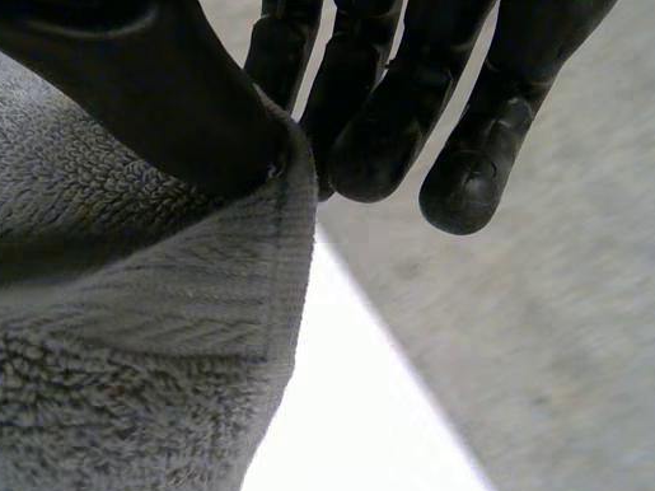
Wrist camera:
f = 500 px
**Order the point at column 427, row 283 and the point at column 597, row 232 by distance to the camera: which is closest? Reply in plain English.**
Should be the point at column 597, row 232.

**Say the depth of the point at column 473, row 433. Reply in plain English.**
About 23.7 inches from the camera.

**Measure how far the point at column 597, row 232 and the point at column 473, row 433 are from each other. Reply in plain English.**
Estimated: 10.6 inches.

